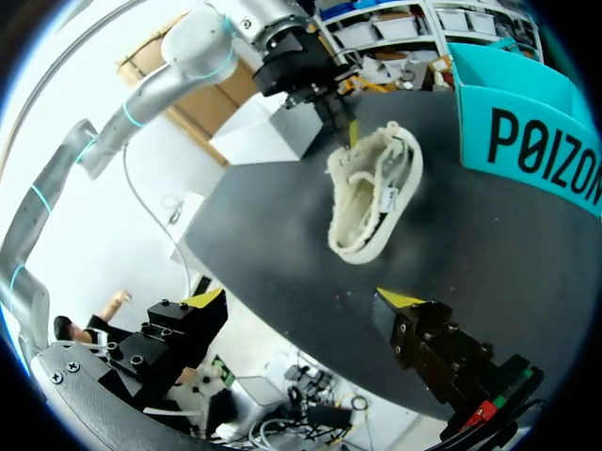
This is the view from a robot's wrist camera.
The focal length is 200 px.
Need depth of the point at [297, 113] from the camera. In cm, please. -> Approximately 46.0 cm
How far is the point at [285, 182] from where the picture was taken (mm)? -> Approximately 484 mm
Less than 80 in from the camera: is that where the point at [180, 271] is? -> Yes
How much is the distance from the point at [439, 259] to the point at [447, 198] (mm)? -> Approximately 101 mm
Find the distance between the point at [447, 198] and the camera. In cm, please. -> Approximately 24.6 cm
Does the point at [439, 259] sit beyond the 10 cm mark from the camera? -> Yes
